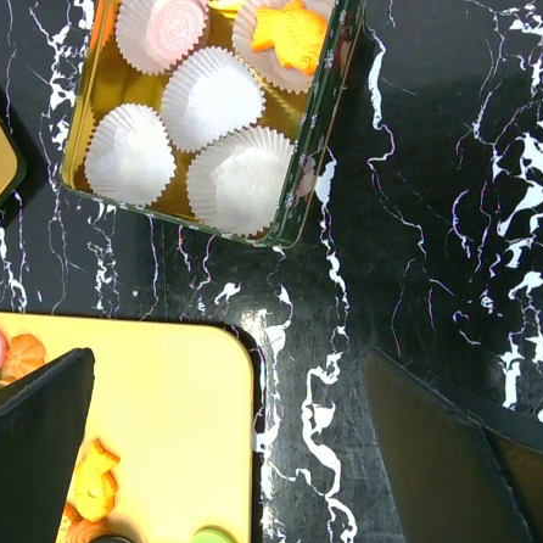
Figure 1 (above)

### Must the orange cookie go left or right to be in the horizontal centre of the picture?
Right.

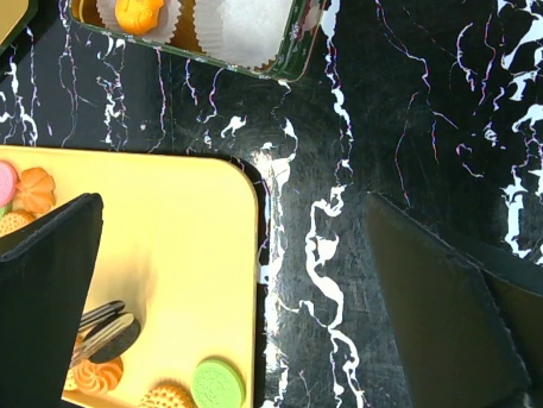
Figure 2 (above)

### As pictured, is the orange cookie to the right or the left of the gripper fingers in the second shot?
Left.

